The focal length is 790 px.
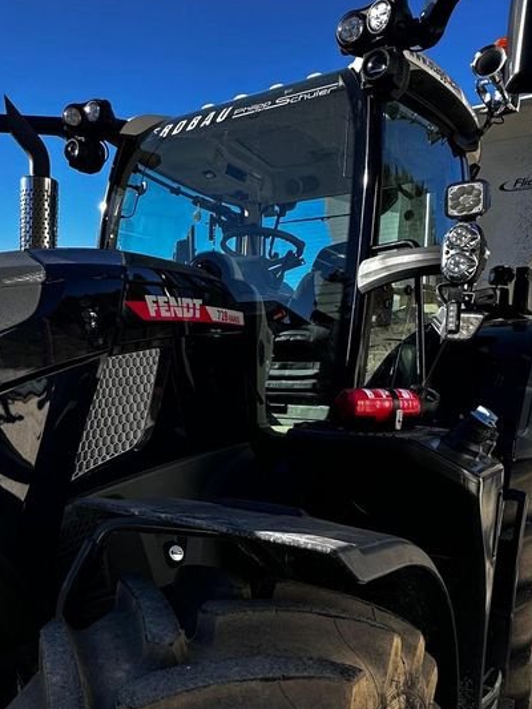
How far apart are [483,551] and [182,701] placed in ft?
4.19

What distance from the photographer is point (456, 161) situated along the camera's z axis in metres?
3.46

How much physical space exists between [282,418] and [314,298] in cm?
39

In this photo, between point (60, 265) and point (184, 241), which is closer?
point (60, 265)

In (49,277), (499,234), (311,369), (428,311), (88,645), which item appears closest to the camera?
(88,645)

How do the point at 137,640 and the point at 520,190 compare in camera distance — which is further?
the point at 520,190

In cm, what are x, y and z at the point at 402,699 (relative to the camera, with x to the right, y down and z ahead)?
(23, 59, 135)

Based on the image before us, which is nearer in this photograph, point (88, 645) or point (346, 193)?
point (88, 645)

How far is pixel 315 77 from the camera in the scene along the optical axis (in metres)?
2.74

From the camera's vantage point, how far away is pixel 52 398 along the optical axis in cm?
157

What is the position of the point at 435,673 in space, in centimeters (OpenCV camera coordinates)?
(32, 62, 153)

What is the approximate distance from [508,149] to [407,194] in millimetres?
4898

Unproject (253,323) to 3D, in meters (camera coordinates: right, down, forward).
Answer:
(-0.05, -0.08, 2.26)

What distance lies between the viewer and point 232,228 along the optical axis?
9.02 ft

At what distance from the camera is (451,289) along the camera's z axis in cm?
270

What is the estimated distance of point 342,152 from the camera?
104 inches

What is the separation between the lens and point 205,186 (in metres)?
2.79

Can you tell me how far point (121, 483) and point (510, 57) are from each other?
50.0 inches

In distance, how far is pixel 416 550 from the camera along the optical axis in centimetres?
149

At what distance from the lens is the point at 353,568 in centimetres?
121

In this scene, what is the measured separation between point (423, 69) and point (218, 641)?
6.93 ft

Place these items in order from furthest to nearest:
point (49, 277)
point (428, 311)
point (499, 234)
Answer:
point (499, 234), point (428, 311), point (49, 277)

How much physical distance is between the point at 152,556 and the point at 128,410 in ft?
1.11
